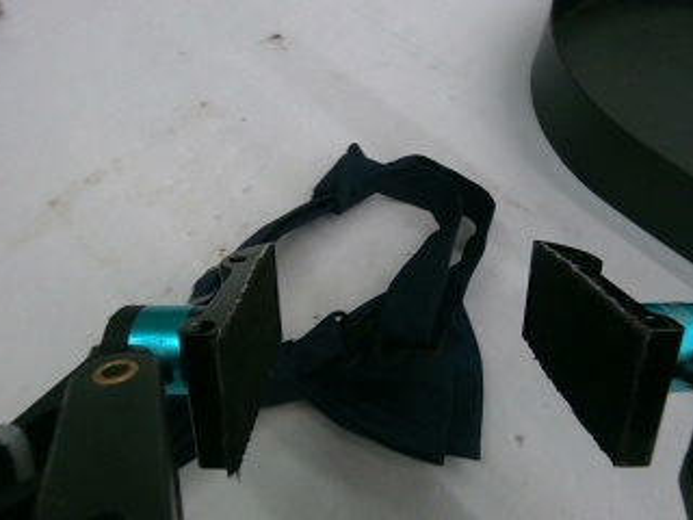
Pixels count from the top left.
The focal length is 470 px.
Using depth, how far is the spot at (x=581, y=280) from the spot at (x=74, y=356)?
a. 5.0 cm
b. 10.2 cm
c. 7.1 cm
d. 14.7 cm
d
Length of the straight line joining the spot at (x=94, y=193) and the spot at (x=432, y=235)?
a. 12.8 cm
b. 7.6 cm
a
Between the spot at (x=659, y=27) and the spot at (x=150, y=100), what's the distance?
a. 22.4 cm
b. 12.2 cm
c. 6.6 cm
a
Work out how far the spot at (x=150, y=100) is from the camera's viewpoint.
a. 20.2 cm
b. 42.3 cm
a
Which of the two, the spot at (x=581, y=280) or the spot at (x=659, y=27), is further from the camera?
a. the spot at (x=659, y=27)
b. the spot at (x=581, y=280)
a
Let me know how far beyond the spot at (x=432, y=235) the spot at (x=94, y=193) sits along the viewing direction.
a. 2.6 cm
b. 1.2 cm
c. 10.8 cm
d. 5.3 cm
a
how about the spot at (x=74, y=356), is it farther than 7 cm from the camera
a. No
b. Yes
b
